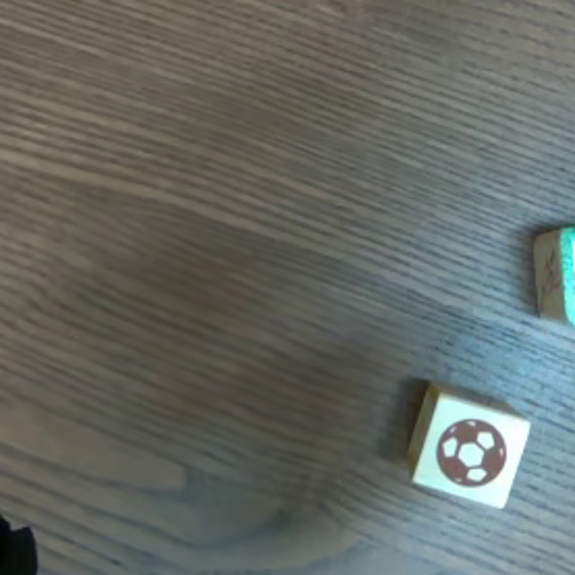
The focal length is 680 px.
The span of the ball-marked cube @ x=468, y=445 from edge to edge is 0.033 m.
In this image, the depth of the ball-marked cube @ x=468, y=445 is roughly 0.211 m.
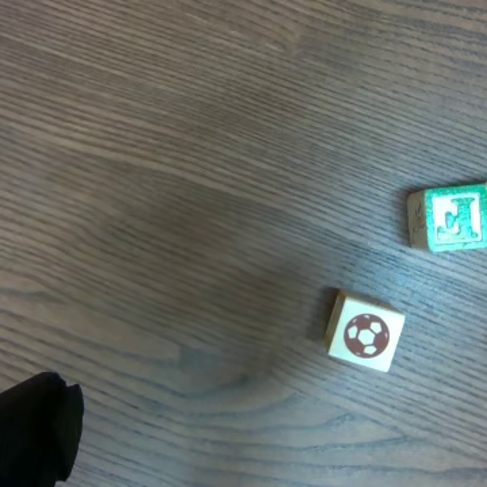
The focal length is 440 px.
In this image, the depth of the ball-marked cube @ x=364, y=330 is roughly 0.211 m.
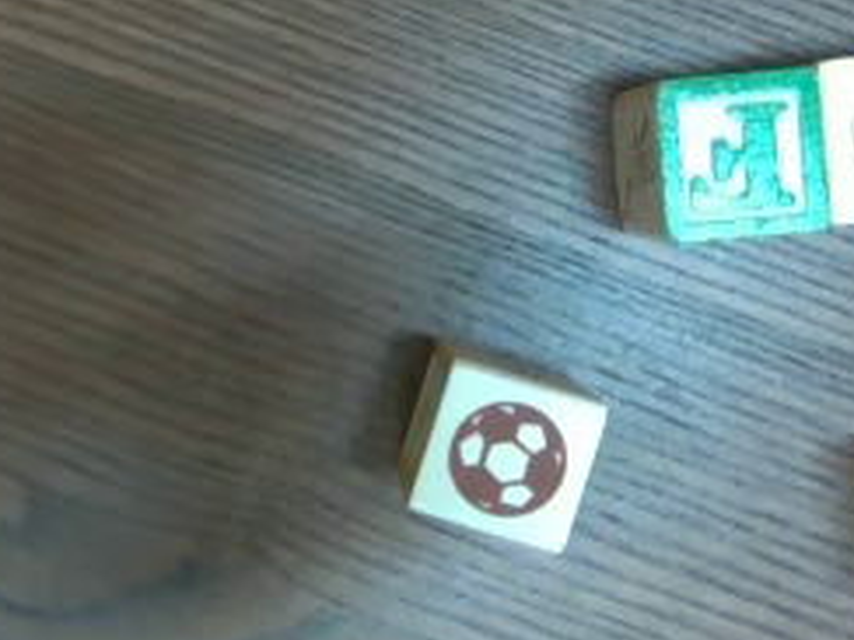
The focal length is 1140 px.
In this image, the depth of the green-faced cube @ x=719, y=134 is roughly 0.209 m.
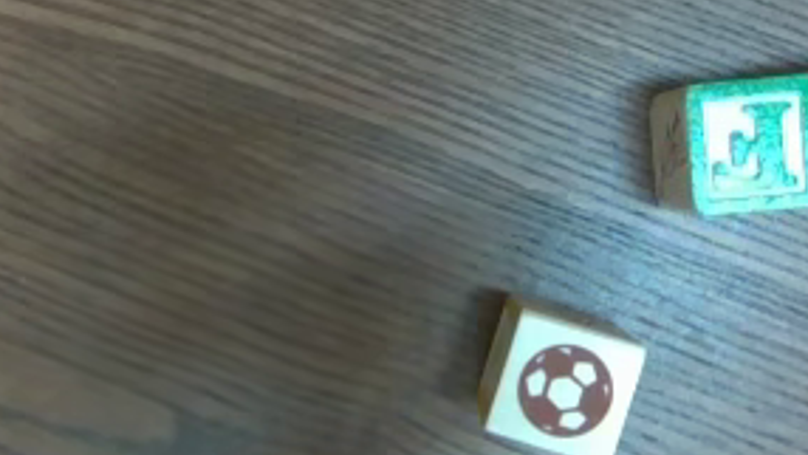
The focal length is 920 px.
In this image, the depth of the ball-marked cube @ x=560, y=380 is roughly 0.211 m.
